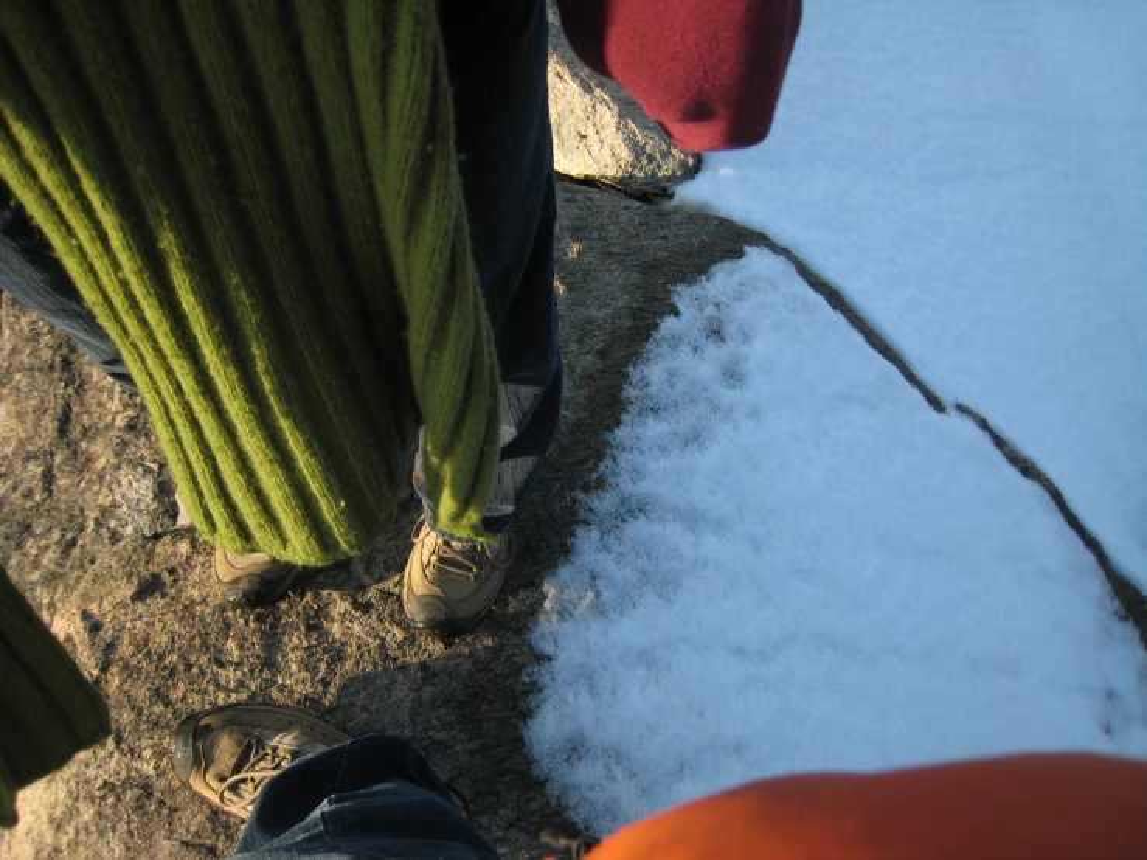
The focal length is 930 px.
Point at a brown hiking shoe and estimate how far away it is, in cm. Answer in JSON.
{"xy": [244, 750], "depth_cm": 89.9}
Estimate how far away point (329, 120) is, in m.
0.497
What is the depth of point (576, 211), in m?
1.268
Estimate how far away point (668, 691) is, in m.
0.953
